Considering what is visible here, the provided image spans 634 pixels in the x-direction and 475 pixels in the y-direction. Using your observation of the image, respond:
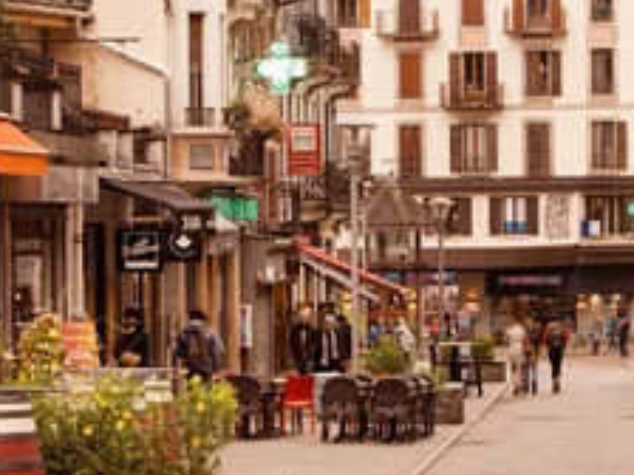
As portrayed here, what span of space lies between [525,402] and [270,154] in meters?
8.06

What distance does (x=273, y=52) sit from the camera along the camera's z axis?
52.0 meters

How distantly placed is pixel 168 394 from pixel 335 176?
58324mm

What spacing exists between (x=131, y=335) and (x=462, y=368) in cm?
2257

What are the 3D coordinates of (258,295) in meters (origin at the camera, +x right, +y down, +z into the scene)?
(-1.25, 1.25, 62.31)

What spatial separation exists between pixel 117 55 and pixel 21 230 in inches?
418

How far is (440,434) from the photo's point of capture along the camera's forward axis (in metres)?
40.5

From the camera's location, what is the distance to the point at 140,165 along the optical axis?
152 ft

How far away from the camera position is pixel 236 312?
189 ft

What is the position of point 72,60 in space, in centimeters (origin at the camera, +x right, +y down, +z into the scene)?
(-385, -279, 4539)

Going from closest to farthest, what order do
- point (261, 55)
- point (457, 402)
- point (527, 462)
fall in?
point (527, 462)
point (457, 402)
point (261, 55)

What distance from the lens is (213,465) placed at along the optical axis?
55.1 ft

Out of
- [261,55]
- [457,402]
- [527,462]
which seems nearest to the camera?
[527,462]

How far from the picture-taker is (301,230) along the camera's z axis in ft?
221

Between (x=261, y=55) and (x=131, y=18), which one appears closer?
(x=131, y=18)

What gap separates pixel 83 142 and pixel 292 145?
2621cm

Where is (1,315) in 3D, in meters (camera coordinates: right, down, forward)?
(-3.80, 0.94, 34.75)

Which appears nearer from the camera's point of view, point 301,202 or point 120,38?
point 120,38

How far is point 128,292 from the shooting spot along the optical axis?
45868mm

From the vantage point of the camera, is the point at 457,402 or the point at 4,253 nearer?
the point at 4,253

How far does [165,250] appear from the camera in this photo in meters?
42.2

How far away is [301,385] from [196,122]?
1102cm

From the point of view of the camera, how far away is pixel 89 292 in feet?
139
